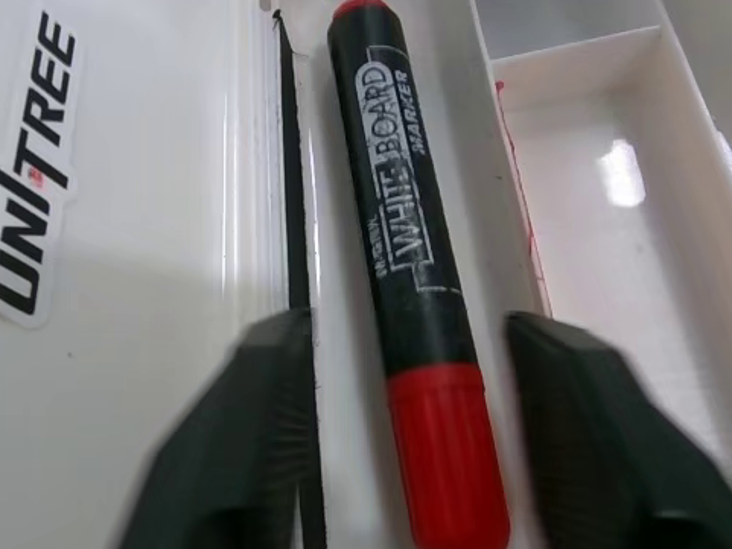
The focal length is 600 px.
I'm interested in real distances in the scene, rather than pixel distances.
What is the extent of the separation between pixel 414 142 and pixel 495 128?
2.0cm

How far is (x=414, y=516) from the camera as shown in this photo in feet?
0.288

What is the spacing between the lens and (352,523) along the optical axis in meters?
0.101

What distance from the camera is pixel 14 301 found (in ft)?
0.255

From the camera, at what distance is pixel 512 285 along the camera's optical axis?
11.3cm

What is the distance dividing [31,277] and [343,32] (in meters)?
0.081

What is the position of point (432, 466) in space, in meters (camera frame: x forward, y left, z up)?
(0.088, -0.010, -0.028)

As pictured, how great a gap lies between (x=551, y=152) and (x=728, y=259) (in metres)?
0.040

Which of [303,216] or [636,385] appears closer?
[636,385]

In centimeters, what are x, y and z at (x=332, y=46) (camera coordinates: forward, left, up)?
(13.1, 0.7, 5.0)

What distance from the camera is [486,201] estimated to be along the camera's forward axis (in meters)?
0.122

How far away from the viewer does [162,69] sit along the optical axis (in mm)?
118

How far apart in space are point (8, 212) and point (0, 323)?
0.052 feet

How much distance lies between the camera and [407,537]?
99mm

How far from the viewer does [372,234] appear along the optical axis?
107mm

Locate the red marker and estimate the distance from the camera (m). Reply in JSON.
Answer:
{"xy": [419, 303], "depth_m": 0.098}

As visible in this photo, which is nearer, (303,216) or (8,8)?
(8,8)
